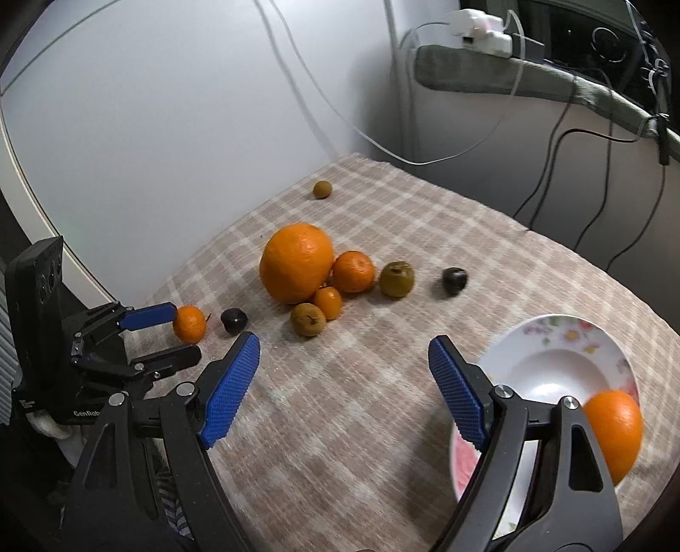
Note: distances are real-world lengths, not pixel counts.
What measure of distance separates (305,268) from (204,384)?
0.141 metres

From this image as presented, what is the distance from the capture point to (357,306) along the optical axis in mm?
236

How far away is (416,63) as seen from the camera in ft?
1.148

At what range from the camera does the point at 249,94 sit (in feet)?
0.917

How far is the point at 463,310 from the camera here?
8.34 inches

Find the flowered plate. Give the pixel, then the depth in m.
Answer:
(553, 361), 0.146 m

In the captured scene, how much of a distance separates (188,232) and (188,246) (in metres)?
0.021

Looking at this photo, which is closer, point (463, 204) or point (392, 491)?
point (392, 491)

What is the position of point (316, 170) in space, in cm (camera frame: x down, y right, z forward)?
(-16.7, -4.4, 42.4)

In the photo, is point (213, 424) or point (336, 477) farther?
point (336, 477)

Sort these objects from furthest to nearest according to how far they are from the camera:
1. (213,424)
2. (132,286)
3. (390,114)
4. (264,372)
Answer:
1. (390,114)
2. (132,286)
3. (264,372)
4. (213,424)

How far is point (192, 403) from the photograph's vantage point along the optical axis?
64 mm

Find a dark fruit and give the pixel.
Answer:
(455,279)

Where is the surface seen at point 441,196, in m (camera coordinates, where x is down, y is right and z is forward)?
(-0.096, 0.131, 0.321)

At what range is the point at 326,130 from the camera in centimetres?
39.3

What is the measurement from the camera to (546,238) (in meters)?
0.247

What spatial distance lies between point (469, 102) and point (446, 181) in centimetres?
17.8

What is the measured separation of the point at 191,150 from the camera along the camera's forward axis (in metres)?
0.270

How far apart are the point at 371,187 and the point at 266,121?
181 mm

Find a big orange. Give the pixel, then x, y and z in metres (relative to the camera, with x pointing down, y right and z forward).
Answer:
(296, 263), at (-0.004, -0.036, 0.204)
